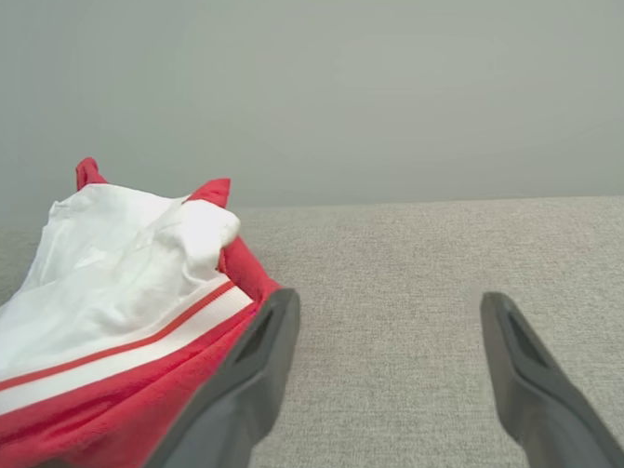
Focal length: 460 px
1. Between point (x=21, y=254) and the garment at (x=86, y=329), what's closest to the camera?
the garment at (x=86, y=329)
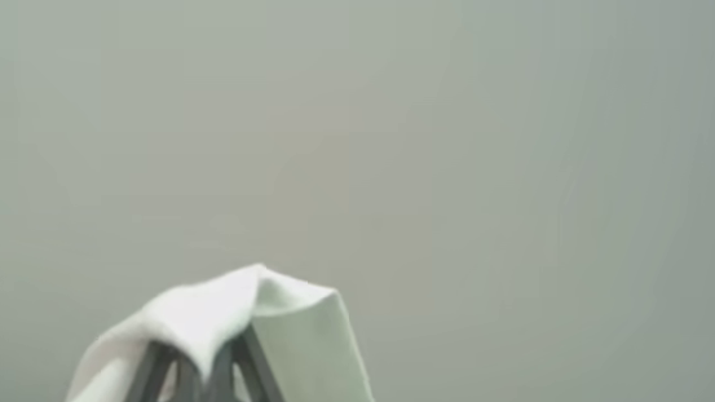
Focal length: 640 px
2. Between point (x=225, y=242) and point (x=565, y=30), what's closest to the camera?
point (x=565, y=30)
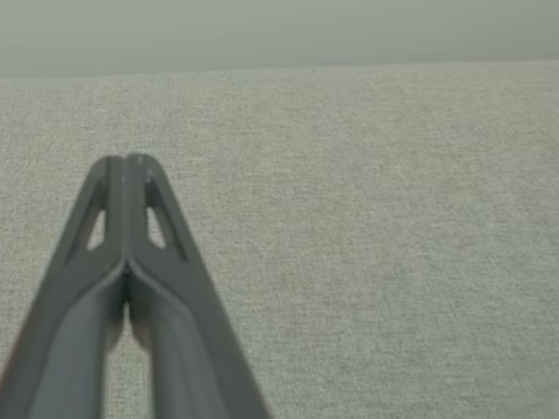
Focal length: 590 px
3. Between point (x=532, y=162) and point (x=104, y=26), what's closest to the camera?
point (x=532, y=162)
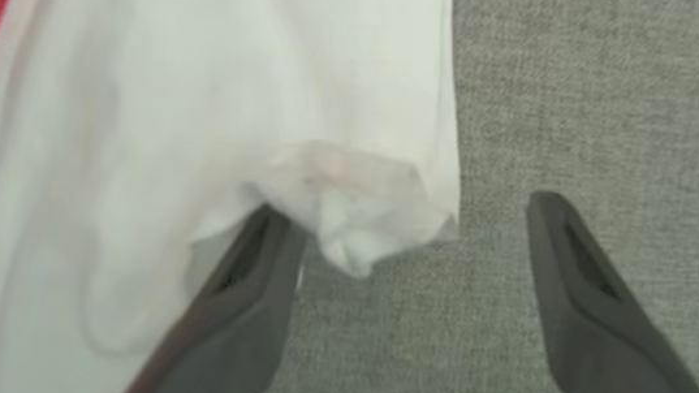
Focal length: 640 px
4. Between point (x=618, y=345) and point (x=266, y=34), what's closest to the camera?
point (x=618, y=345)
